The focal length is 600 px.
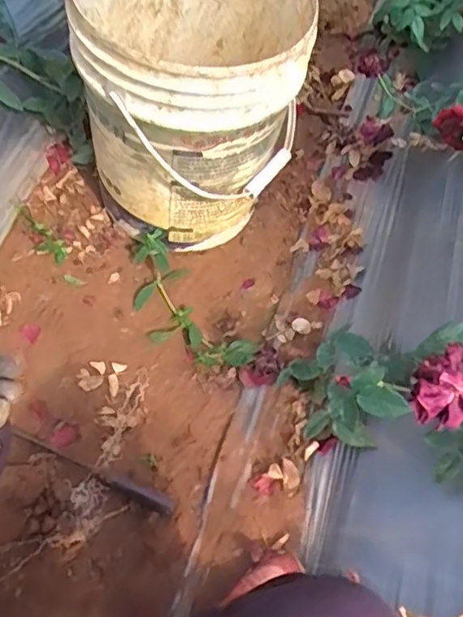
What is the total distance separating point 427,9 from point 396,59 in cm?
17.6

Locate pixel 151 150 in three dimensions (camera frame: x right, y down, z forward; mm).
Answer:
(-99, -195, 745)

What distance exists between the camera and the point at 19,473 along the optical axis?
0.736 metres

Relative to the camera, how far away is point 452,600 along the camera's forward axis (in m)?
0.594

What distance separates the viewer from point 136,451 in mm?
794

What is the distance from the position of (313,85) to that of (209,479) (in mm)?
825

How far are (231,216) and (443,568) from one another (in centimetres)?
55.0

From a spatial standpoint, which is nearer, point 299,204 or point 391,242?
point 391,242

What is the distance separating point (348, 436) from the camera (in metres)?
0.755

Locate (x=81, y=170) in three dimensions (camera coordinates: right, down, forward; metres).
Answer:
(-0.252, -0.233, 1.017)

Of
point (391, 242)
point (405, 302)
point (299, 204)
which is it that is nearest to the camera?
point (405, 302)

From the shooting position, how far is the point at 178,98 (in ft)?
2.270

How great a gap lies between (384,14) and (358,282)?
0.611 m

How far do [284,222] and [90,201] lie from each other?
32.4cm

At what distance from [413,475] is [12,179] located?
728 millimetres

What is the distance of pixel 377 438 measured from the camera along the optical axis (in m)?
0.735

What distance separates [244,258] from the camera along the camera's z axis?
0.975 meters

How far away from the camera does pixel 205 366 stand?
0.858 meters

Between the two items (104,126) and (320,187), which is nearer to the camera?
(104,126)

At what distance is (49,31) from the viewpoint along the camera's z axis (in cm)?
107.1

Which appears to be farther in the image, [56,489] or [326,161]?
[326,161]

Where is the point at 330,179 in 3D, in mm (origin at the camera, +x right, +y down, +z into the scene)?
(179, -233, 1084)

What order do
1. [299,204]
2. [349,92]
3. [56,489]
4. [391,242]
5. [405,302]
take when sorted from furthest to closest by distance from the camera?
[349,92], [299,204], [391,242], [405,302], [56,489]
